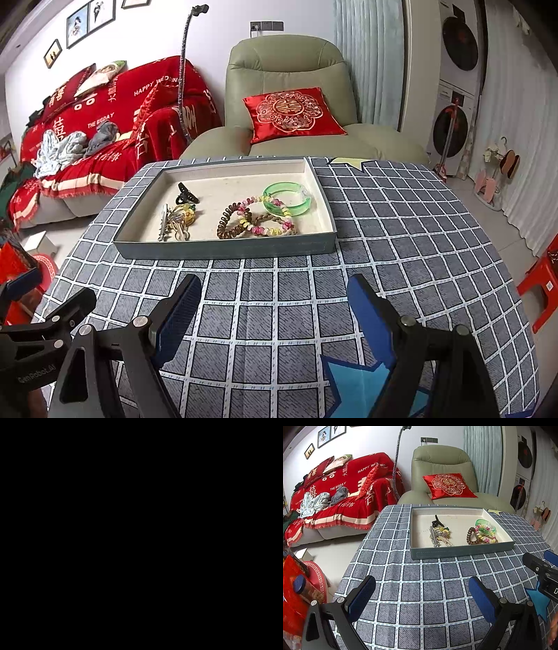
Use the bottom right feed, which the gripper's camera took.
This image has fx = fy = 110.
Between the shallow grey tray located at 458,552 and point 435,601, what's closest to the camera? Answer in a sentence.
Of the shallow grey tray located at 458,552 and point 435,601, nearest the camera position is point 435,601.
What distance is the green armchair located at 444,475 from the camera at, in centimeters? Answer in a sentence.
The green armchair located at 444,475 lies at roughly 95.1cm from the camera.
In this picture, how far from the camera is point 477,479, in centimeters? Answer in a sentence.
The distance from the camera to point 477,479 is 113.0cm.
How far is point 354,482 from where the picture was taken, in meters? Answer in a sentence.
The distance from the camera to point 354,482 is 1.172m.
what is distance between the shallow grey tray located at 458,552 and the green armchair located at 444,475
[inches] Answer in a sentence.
Going straight from the shallow grey tray located at 458,552 to the green armchair located at 444,475 covers 38.6in.
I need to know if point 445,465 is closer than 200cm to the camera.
yes
